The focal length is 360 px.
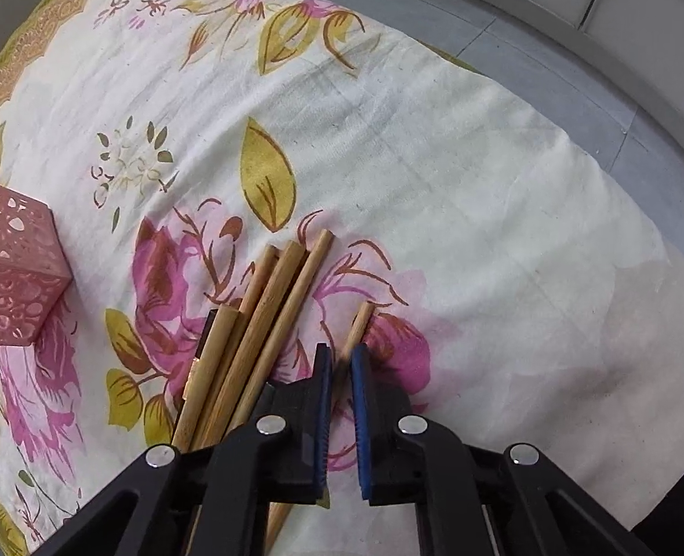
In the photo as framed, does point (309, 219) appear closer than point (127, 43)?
Yes

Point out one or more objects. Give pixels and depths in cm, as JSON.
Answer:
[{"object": "single chopstick", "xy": [361, 318], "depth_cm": 12.7}, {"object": "floral cloth", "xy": [407, 146], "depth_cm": 13.1}]

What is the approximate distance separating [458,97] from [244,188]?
0.321 ft

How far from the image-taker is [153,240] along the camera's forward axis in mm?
149

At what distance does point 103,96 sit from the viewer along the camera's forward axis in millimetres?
176

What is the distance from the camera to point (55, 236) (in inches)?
6.40

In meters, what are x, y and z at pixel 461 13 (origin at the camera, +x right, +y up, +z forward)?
(0.210, 0.460, 0.471)

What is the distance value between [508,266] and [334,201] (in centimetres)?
6.9

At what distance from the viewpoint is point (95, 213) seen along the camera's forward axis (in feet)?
0.527

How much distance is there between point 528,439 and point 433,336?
2.16 inches

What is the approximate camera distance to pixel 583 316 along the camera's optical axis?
110mm

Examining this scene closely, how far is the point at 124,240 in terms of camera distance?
0.153 m

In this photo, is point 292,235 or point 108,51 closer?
point 292,235

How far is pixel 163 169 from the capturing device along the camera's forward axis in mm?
153

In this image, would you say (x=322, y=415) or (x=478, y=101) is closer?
(x=322, y=415)

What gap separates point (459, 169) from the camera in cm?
12.6

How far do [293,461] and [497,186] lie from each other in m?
0.114

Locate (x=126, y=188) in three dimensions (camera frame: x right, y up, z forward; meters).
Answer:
(-0.112, 0.046, 0.158)
